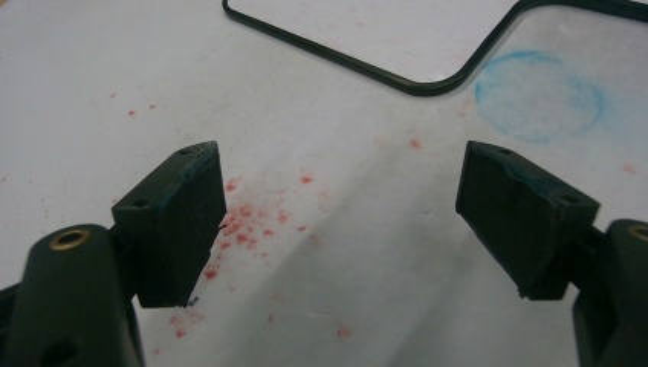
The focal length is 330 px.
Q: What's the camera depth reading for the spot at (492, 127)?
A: 12.9 centimetres
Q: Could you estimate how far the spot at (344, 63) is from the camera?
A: 15.9 centimetres
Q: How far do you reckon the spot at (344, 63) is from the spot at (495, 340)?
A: 12.7 centimetres
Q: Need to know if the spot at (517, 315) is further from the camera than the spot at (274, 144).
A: No
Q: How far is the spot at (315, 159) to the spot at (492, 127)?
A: 7.1 centimetres
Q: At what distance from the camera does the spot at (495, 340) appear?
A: 9.5 centimetres
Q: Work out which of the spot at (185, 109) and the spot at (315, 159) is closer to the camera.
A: The spot at (315, 159)
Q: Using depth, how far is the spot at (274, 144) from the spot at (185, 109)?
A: 5.8 centimetres
